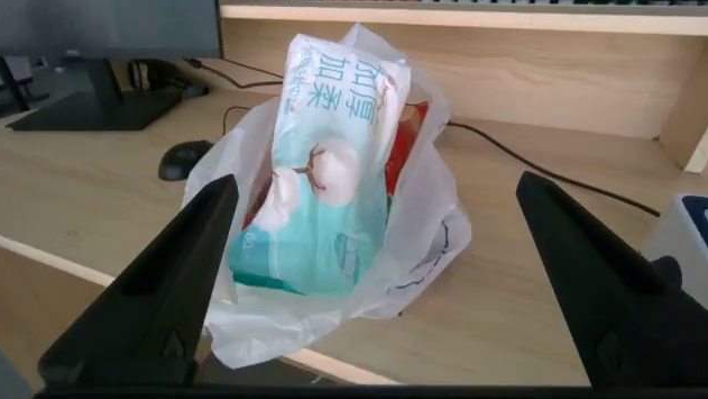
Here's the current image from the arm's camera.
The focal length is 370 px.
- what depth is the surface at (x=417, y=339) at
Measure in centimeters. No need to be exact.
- 25 centimeters
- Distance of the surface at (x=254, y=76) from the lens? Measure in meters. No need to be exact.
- 0.72 meters
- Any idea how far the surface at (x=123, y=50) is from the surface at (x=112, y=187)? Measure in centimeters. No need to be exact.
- 27 centimeters
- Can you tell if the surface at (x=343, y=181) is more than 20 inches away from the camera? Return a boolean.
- False
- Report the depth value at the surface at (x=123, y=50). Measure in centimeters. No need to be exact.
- 57 centimeters
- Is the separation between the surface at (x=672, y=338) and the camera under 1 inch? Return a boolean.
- False
